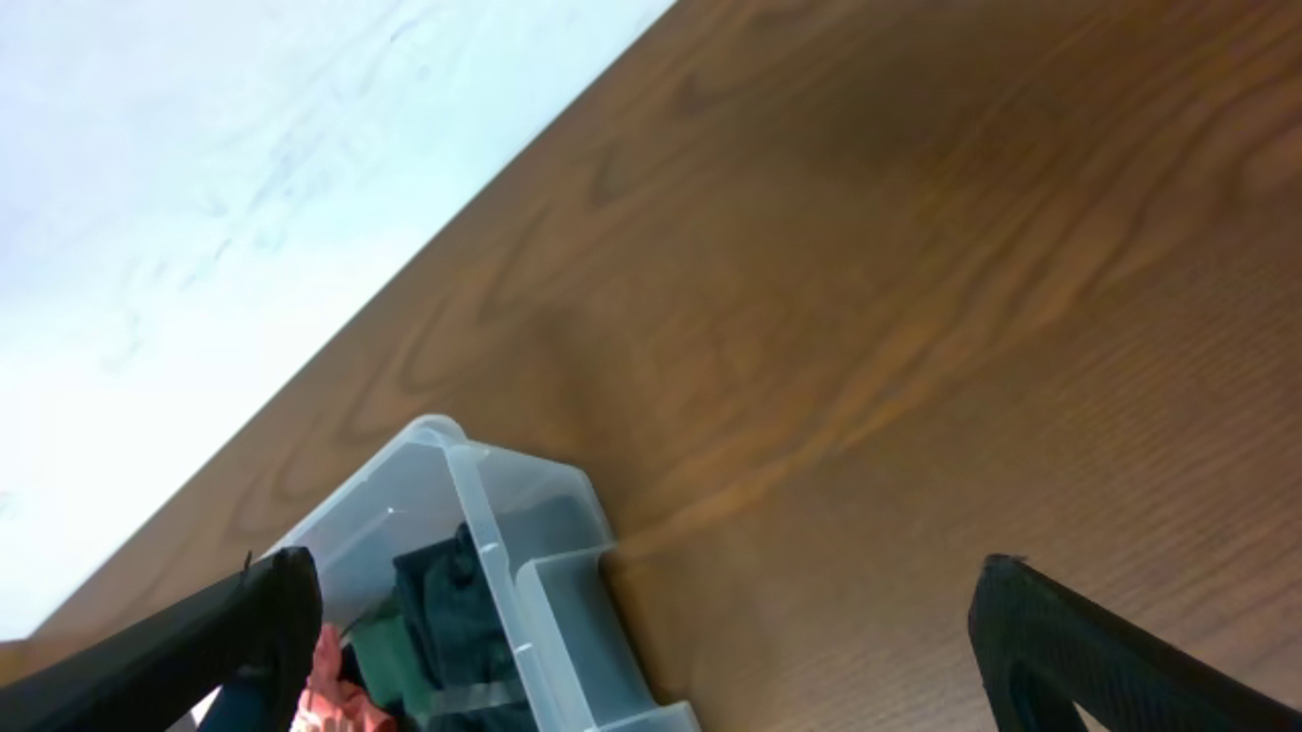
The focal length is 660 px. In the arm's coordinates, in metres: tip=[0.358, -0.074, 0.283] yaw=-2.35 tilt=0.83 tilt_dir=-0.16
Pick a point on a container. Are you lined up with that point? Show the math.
Container: pixel (527, 550)
Where the gripper would land if lowered vertically: (952, 537)
Gap right in the image ≈ -0.201 m
Gap up in the image ≈ -0.009 m
Image right, in the arm's axes = (cos(yaw), sin(yaw)) = (cos(-2.35), sin(-2.35)) = (-0.703, -0.711)
Image up, in the arm's axes = (-sin(yaw), cos(yaw)) = (0.711, -0.703)
Move = gap right * image right + gap up * image up = -0.201 * (-0.703, -0.711) + (-0.009) * (0.711, -0.703) = (0.135, 0.149) m
Goal = tip + move = (0.358, -0.074) + (0.135, 0.149) = (0.493, 0.075) m
Length of the move = sqrt(0.135^2 + 0.149^2) = 0.201 m
Lined up (within 0.02 m)? 0.201 >= 0.02, so no
